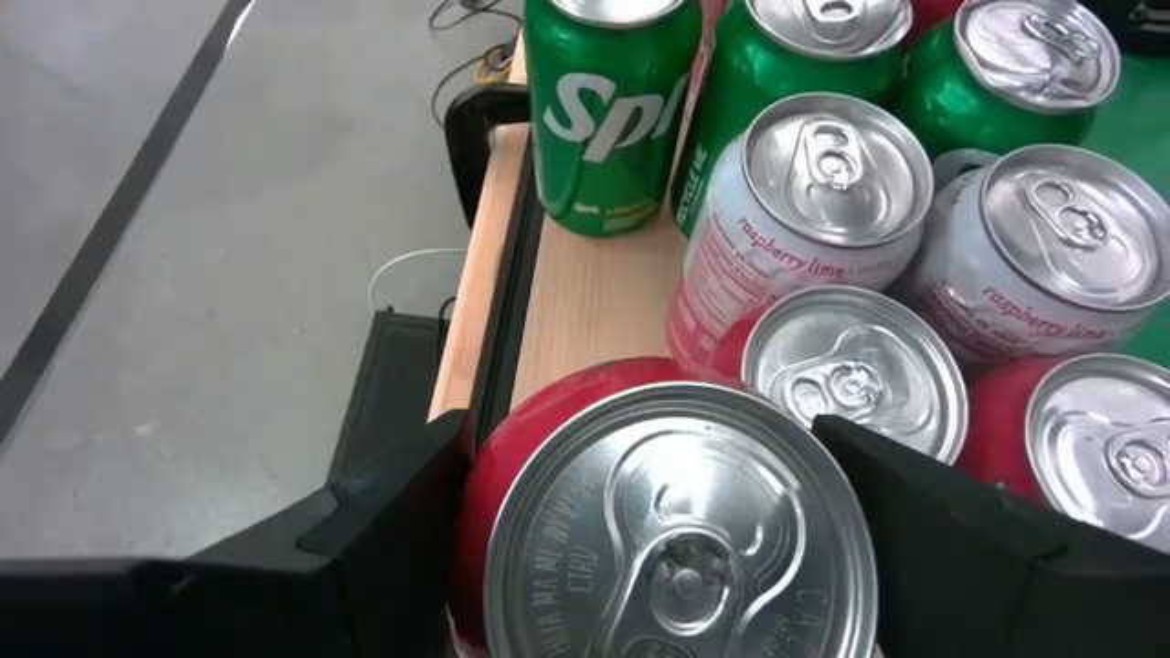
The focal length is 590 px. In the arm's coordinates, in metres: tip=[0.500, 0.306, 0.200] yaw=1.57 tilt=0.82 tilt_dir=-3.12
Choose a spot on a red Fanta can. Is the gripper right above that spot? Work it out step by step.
Red Fanta can: at (677, 530)
Spot straight below the gripper: (644, 437)
Error right in the image: about 0.002 m
Error up in the image: about -0.021 m
Image right, in the arm's axes = (cos(yaw), sin(yaw)) = (cos(1.57), sin(1.57)) = (0.001, 1.000)
Image up, in the arm's axes = (-sin(yaw), cos(yaw)) = (-1.000, 0.001)
Move = error right * image right + error up * image up = 0.002 * (0.001, 1.000) + (-0.021) * (-1.000, 0.001) = (0.021, 0.002) m
Goal = tip + move = (0.500, 0.306) + (0.021, 0.002) = (0.521, 0.308) m
Distance to move = sqrt(0.021^2 + 0.002^2) = 0.021 m
Lined up (within 0.02 m)? 0.021 >= 0.02, so no
